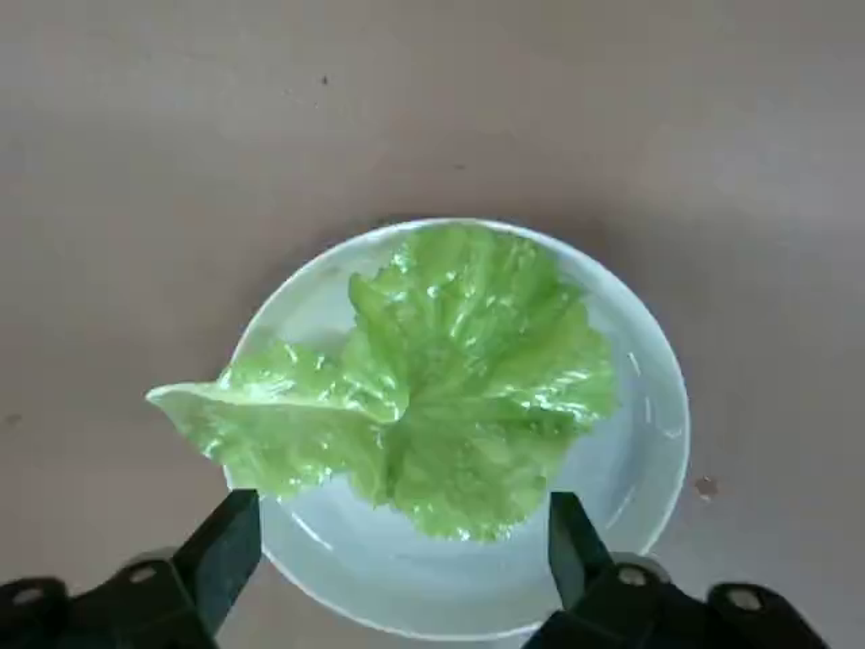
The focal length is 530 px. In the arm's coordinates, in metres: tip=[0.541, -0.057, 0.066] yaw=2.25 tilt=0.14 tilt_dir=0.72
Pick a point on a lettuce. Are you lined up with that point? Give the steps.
Lettuce: pixel (421, 384)
Spot straight below the gripper: (415, 423)
Gap right in the picture ≈ 0.002 m
Gap up in the picture ≈ 0.017 m
Picture right, in the arm's axes = (cos(yaw), sin(yaw)) = (cos(2.25), sin(2.25)) = (-0.628, 0.778)
Picture up, in the arm's axes = (-sin(yaw), cos(yaw)) = (-0.778, -0.628)
Move = gap right × picture right + gap up × picture up = 0.002 × (-0.628, 0.778) + 0.017 × (-0.778, -0.628) = (-0.014, -0.009) m
Goal = tip + move = (0.541, -0.057) + (-0.014, -0.009) = (0.527, -0.066) m
Length of the move = √((-0.014)² + (-0.009)²) = 0.017 m
Lined up (within 0.02 m)? 0.017 < 0.02, so yes
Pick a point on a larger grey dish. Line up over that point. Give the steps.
Larger grey dish: pixel (634, 434)
Spot straight below the gripper: (415, 423)
Gap right in the picture ≈ 0.087 m
Gap up in the picture ≈ -0.006 m
Picture right, in the arm's axes = (cos(yaw), sin(yaw)) = (cos(2.25), sin(2.25)) = (-0.628, 0.778)
Picture up, in the arm's axes = (-sin(yaw), cos(yaw)) = (-0.778, -0.628)
Move = gap right × picture right + gap up × picture up = 0.087 × (-0.628, 0.778) + (-0.006) × (-0.778, -0.628) = (-0.050, 0.071) m
Goal = tip + move = (0.541, -0.057) + (-0.050, 0.071) = (0.491, 0.014) m
Length of the move = √((-0.050)² + 0.071²) = 0.087 m
Already lined up (within 0.02 m)? 0.087 ≥ 0.02, so no
